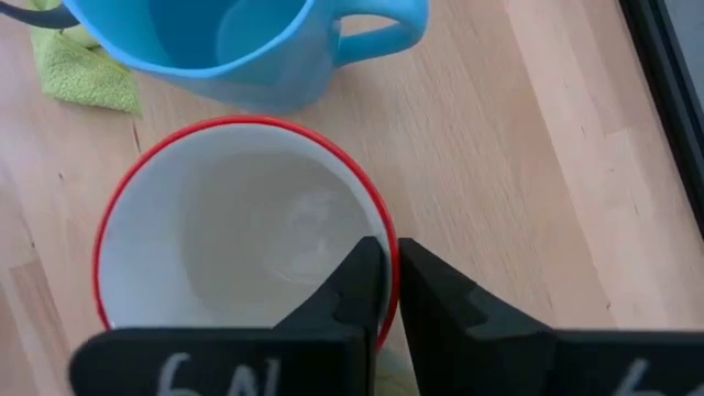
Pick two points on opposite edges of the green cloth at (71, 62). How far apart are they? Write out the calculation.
Real span: about 8.9 cm
Endpoints: (34, 56), (132, 74)
Span in the image = sqrt((132 - 34)^2 + (74 - 56)^2) = 100 px
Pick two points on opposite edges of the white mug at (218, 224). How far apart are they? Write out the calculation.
Real span: about 8.2 cm
Endpoints: (102, 217), (394, 235)
Span in the image = sqrt((394 - 102)^2 + (235 - 217)^2) = 293 px
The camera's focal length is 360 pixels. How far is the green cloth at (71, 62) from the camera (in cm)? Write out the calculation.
Distance = focal length * real span / span in the image = 360 * 8.9 / 100 = 32.0 cm
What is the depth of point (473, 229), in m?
0.339
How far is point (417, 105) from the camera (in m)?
0.340
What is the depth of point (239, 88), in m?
0.120
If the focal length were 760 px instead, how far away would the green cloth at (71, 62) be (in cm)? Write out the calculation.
Distance = focal length * real span / span in the image = 760 * 8.9 / 100 = 67.6 cm
